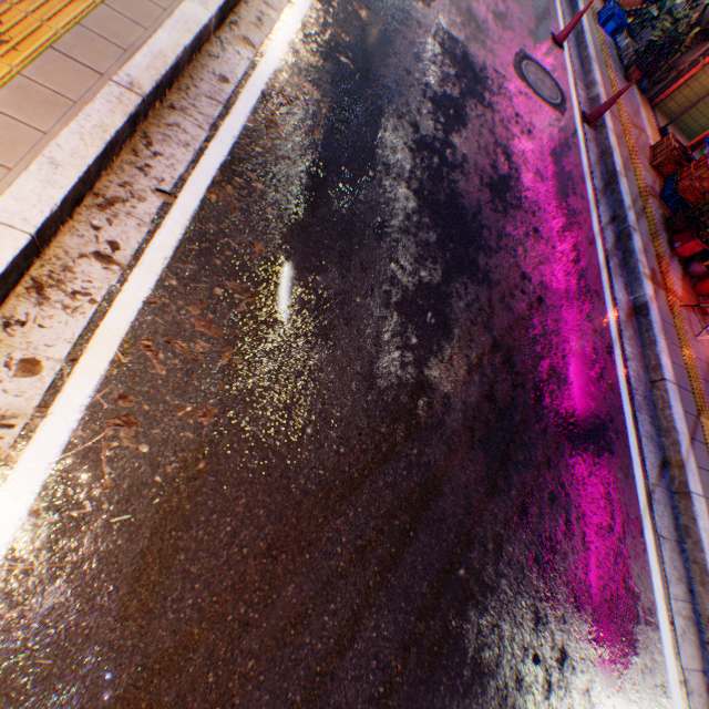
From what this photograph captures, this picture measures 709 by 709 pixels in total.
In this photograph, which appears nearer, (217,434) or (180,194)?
(217,434)

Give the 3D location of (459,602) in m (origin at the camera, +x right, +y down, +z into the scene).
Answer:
(0.75, 1.77, 2.53)

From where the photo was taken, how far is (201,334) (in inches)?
93.9

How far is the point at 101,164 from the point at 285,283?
55.0 inches

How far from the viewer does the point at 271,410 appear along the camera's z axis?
7.93 feet

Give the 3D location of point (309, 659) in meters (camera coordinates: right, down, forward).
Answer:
(-0.26, 1.74, 2.02)

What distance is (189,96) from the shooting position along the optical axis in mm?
3008

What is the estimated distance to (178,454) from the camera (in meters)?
2.09

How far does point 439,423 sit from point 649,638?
2783 millimetres

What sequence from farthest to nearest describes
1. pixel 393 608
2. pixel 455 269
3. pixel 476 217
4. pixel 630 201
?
pixel 630 201
pixel 476 217
pixel 455 269
pixel 393 608

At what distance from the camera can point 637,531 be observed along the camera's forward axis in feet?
11.9

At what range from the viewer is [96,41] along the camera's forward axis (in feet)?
8.42

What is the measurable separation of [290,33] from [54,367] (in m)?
4.26

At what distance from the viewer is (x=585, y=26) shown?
913 cm

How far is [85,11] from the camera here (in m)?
2.61

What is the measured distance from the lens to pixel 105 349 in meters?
2.11

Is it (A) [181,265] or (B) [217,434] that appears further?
(A) [181,265]

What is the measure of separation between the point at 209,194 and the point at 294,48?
2.42m

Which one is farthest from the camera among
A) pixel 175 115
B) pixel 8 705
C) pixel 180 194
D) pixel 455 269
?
pixel 455 269

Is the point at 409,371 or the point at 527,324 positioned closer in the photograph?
the point at 409,371

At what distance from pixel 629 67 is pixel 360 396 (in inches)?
480

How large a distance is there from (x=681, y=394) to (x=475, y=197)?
145 inches

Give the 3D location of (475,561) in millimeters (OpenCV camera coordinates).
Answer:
(924, 1574, 2701)
